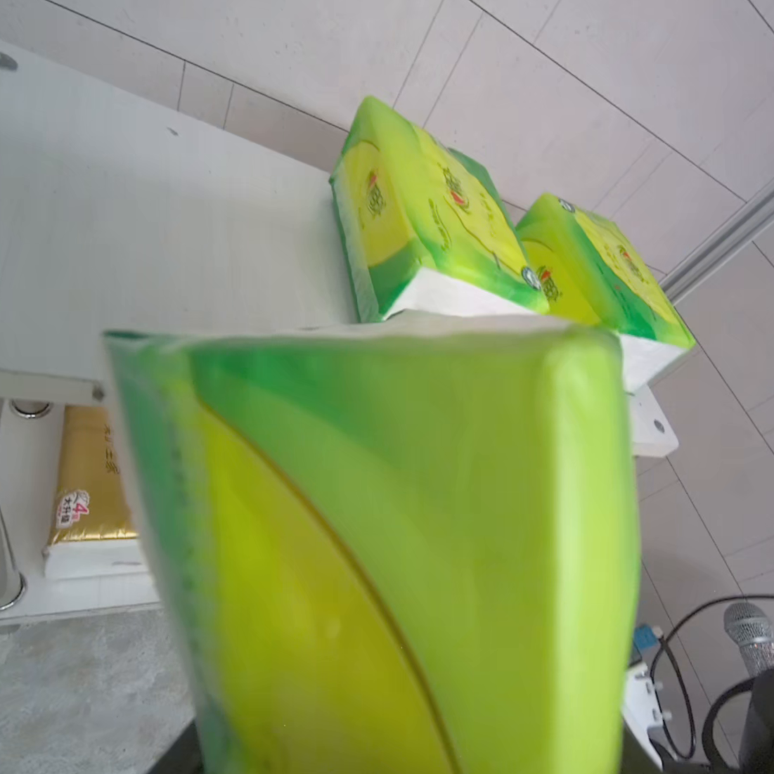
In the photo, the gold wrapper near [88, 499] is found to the left of the gripper.
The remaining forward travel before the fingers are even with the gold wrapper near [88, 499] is 21.6 centimeters.
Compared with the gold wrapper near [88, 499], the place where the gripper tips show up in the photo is lower.
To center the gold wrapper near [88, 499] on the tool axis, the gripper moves 23.1 centimeters left and 11.5 centimeters down.
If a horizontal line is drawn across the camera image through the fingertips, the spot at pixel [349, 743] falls below it.
